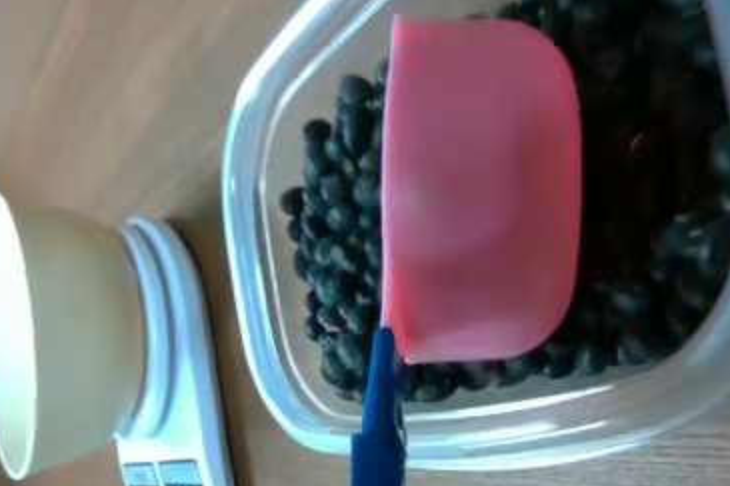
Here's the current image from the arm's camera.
[request] Ignore everything else; how wide is the pink scoop? Give it in mm.
[reply] 37 mm wide.
[request] What size is the pink scoop along its longest edge? Give it in mm.
[reply] It measures roughly 66 mm.
[request] What's the distance between the pink scoop seen at (481, 161) and the white scale seen at (175, 459)? Give it in mm.
[reply] ~335 mm
